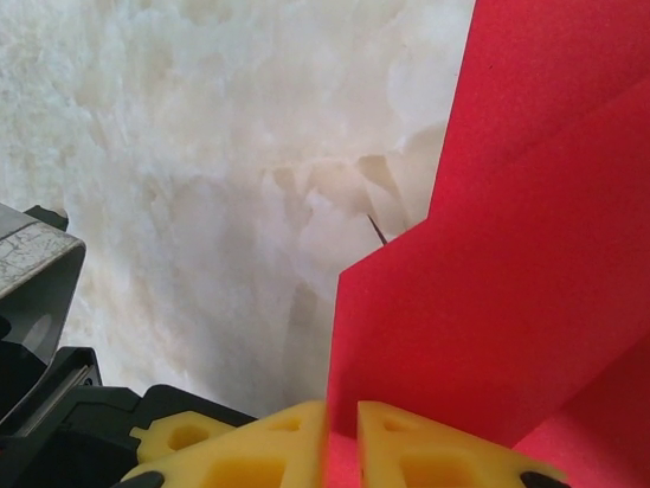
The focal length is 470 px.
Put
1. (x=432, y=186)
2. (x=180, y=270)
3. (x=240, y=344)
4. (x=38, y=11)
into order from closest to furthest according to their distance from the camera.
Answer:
(x=432, y=186), (x=240, y=344), (x=180, y=270), (x=38, y=11)

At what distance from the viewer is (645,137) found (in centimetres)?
6.9

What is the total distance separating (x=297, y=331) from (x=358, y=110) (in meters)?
0.07

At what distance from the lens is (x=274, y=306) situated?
0.518 ft

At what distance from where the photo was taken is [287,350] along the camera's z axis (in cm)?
15.6

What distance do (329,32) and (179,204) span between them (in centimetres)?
10.1

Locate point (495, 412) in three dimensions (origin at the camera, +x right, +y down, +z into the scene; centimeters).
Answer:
(3.1, 3.1, 8.4)

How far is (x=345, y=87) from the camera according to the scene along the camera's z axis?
122 mm

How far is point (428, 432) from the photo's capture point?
2.92 inches

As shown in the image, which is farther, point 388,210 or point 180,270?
point 180,270

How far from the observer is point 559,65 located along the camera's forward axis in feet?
0.27

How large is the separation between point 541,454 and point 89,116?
25.6 centimetres

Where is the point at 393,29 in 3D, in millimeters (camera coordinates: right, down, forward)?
(16, -51, 109)

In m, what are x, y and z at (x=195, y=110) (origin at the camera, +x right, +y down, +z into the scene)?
(-0.048, -0.050, 0.175)

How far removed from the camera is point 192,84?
0.572ft

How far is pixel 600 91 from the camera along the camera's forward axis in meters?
0.08

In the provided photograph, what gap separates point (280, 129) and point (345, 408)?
0.09 meters

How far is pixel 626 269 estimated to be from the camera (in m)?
0.07

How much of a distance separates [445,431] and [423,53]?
80 millimetres

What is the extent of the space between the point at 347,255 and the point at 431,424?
0.06m

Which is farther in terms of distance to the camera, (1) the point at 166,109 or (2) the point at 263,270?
(1) the point at 166,109

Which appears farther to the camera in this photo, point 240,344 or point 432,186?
point 240,344

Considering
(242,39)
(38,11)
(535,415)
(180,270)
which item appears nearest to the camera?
(535,415)
